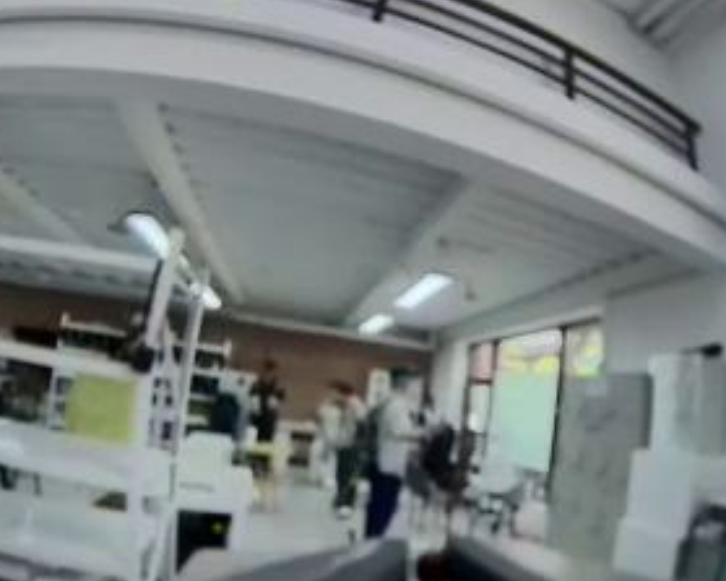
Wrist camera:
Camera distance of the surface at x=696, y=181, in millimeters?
1941 millimeters

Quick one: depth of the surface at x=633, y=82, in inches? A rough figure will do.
92 inches

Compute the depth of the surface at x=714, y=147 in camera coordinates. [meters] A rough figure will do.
2.32 meters

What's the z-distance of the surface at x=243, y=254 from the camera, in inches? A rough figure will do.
172 inches

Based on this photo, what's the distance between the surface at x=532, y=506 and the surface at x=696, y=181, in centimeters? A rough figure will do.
361 centimeters

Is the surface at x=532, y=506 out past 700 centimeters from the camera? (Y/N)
N

